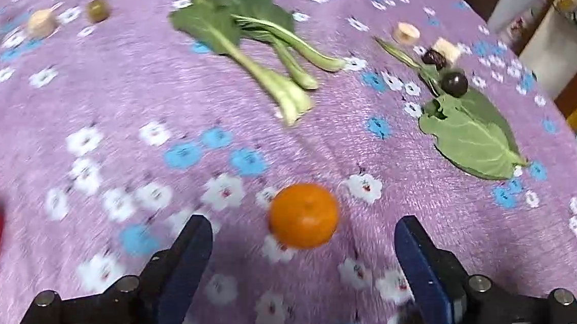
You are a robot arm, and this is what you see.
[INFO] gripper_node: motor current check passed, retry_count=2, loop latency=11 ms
What gripper opening do I need for the orange mandarin at pixel (304,215)? 3.7 centimeters
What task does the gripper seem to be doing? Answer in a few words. Picking up a round fruit
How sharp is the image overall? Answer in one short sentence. The image is somewhat soft and blurry, especially toward the left side.
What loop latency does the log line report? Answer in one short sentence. The log line reports a loop latency of 11 ms.
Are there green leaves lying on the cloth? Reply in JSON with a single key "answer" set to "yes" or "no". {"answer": "yes"}
